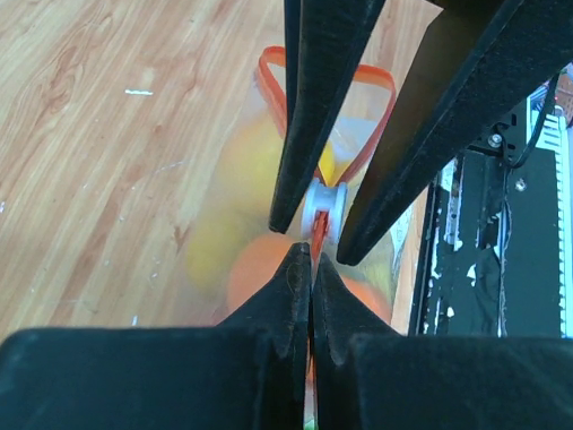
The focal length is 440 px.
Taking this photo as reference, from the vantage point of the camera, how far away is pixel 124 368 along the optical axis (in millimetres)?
34

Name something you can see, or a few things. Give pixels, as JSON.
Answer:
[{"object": "zipper", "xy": [274, 96]}]

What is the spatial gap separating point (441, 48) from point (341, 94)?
2.4 centimetres

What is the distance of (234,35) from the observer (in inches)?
18.53

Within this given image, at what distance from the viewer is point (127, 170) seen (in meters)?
0.398

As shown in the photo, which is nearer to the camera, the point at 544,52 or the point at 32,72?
the point at 544,52

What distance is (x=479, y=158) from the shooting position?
42.7 cm

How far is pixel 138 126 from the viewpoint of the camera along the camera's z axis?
41.8 cm

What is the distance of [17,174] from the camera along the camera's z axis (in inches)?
15.34

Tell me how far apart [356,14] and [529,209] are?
0.396 meters

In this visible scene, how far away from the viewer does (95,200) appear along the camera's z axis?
38.4 cm

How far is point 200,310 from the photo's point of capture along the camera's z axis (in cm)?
35.3

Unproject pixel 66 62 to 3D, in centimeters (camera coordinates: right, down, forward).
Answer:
(-21.8, -15.0, 44.1)

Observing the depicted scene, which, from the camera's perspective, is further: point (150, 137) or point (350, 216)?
point (150, 137)

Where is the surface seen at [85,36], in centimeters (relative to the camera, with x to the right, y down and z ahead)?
(-20.6, -18.3, 45.6)

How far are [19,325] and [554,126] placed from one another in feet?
1.726

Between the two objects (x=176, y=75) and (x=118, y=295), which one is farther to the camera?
(x=176, y=75)

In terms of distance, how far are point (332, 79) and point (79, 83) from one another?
41.8 centimetres
